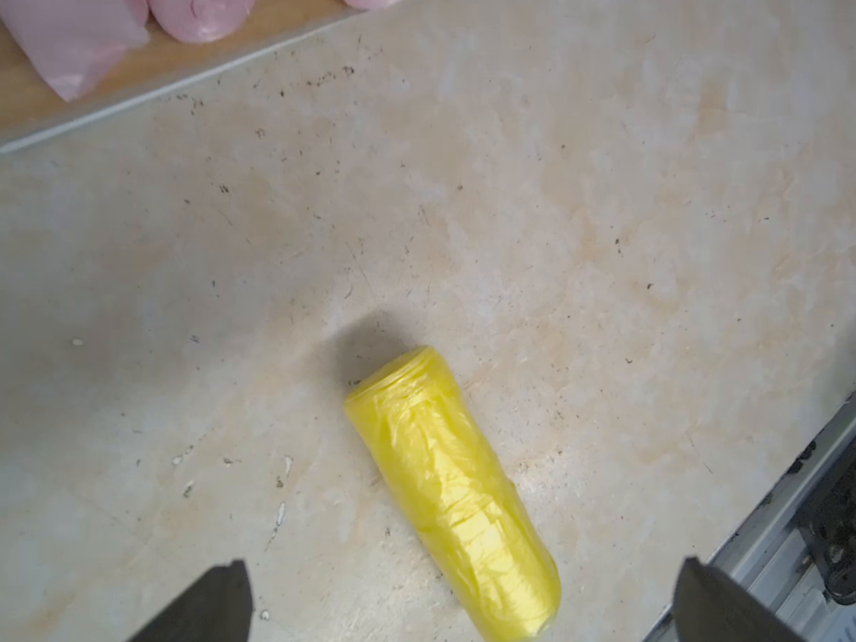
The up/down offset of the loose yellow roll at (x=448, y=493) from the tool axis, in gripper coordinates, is 4.0 inches down.
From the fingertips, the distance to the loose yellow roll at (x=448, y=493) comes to 6.2 inches.
